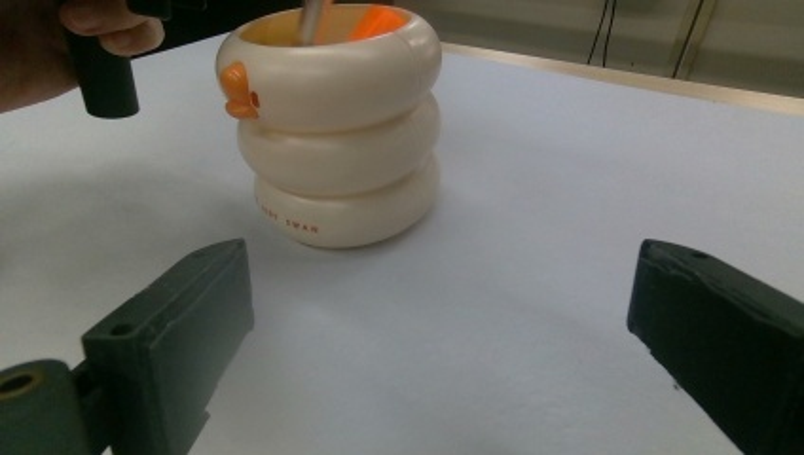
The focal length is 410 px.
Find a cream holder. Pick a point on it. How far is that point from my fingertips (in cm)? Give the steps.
Where the fingertips would meet: pixel (433, 251), depth ~ 11.2 cm
Cream holder: pixel (332, 105), depth ~ 16.0 cm
Ahead = object depth - fingertip depth = 16.0 - 11.2 = 4.8 cm
Right of the fingertips ~ -3.5 cm
Down from the fingertips ~ -5.4 cm
Straight-line distance = sqrt(ahead**2 + right**2 + down**2) = sqrt(4.8**2 + (-3.5)**2 + (-5.4)**2) = 8.0 cm
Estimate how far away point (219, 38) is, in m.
0.562
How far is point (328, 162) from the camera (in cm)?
17.7
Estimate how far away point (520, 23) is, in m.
1.343
